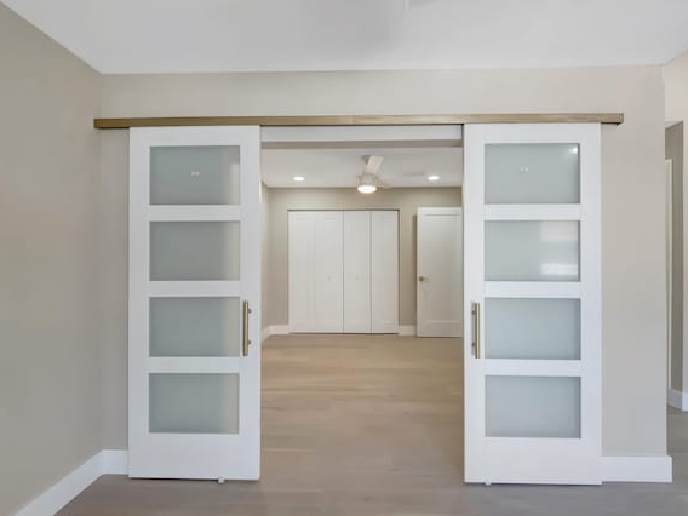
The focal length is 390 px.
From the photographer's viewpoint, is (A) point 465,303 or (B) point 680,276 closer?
(A) point 465,303

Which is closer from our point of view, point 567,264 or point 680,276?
point 567,264

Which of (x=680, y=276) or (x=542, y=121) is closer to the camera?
(x=542, y=121)

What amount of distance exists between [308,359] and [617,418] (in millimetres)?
3731

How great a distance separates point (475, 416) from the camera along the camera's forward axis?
8.01 feet

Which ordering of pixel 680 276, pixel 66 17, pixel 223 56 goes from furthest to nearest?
pixel 680 276 → pixel 223 56 → pixel 66 17

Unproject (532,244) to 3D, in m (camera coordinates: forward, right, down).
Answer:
(2.49, 1.21, -0.09)

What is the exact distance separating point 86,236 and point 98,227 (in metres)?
0.13

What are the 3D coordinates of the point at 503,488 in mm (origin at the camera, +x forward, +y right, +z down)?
(2381, 976, 1410)

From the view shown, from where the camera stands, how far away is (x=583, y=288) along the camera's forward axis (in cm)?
240

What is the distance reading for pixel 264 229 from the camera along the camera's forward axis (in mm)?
6863

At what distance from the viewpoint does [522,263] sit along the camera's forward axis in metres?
2.49

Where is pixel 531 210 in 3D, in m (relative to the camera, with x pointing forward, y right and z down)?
(2.43, 1.17, -0.30)

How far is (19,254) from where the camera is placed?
2020 millimetres

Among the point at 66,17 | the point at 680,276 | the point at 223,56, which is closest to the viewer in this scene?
the point at 66,17

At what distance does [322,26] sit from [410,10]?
1.54ft

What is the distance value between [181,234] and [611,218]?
109 inches

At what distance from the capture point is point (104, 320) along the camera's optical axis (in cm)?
263

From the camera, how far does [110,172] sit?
2.65 meters

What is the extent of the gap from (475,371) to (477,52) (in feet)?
6.38

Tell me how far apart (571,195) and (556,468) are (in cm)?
169

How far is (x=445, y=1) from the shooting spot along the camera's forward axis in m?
1.88

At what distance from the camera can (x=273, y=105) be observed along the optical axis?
8.54 ft
